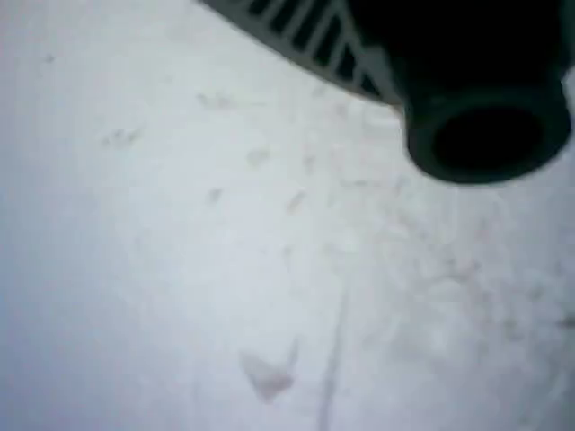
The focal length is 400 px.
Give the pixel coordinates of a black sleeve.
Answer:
[485, 135]

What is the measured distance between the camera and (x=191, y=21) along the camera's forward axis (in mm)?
149
